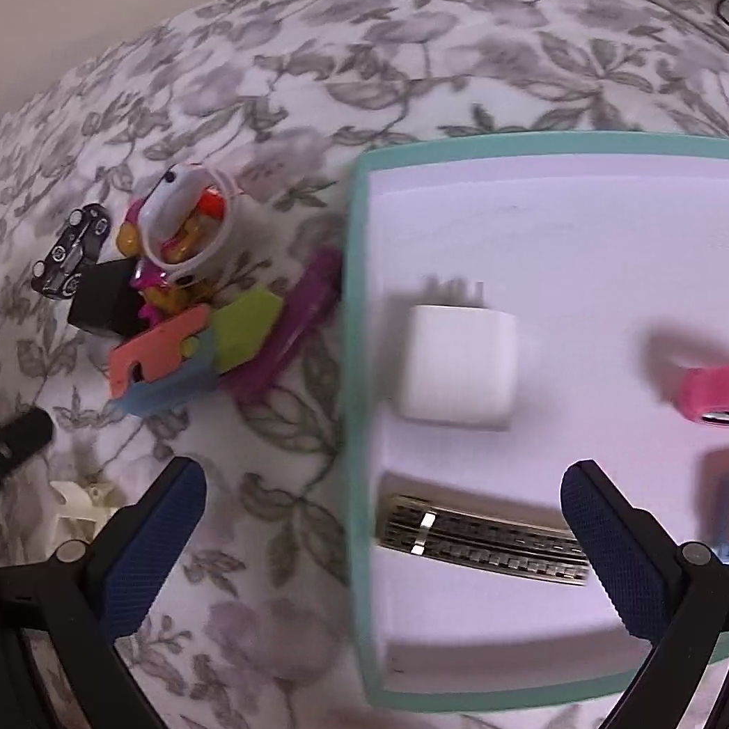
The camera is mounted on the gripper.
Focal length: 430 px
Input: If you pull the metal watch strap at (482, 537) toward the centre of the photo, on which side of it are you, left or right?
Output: left
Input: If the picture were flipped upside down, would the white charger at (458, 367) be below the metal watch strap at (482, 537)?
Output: yes
